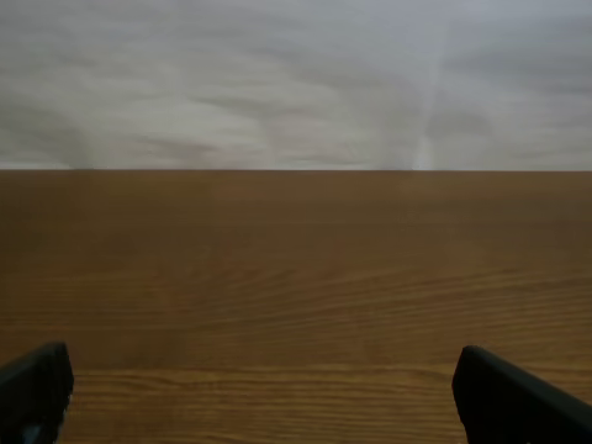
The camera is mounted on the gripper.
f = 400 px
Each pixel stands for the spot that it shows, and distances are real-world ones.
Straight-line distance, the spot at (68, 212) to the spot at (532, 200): 63.0 centimeters.
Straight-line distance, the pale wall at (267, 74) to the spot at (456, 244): 33.8 centimeters.
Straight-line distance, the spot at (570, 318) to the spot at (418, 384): 17.6 centimeters.
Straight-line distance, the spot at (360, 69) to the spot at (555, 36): 26.8 centimeters.
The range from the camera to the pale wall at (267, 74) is 56.7 centimeters.
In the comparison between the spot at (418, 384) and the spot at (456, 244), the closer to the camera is the spot at (418, 384).
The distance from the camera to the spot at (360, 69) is 57.8 centimeters.
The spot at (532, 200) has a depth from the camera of 59.2 centimeters.
